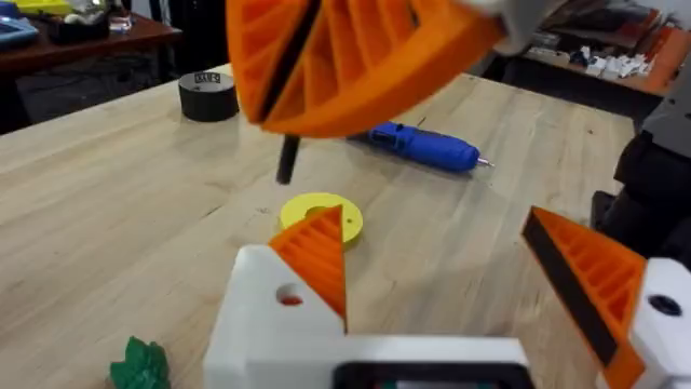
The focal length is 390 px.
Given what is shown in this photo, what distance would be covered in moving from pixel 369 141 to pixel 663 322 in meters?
0.473

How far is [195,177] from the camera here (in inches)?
18.99

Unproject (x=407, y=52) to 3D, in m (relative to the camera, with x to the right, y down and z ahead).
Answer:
(0.016, -0.037, 0.099)

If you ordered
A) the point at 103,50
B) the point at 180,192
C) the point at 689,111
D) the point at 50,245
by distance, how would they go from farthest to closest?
the point at 103,50
the point at 180,192
the point at 50,245
the point at 689,111

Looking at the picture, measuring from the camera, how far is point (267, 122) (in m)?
0.126

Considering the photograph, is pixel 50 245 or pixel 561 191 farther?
pixel 561 191

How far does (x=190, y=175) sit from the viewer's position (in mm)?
485

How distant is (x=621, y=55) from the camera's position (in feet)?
5.403

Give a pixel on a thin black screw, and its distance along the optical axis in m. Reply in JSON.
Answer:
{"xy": [287, 162], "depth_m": 0.148}

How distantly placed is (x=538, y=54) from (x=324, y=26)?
1940 mm

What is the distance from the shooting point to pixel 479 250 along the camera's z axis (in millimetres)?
434

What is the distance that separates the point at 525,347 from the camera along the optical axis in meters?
0.338

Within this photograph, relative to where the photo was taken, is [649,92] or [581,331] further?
[649,92]

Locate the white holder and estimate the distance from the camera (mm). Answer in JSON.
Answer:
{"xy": [259, 313], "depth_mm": 104}

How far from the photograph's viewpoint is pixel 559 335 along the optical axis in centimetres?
35.2

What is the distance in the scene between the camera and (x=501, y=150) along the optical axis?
0.638m

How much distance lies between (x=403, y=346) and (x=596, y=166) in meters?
0.677

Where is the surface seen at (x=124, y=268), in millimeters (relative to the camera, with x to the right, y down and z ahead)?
(-198, 64, 358)

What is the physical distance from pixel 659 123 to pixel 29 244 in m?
0.580
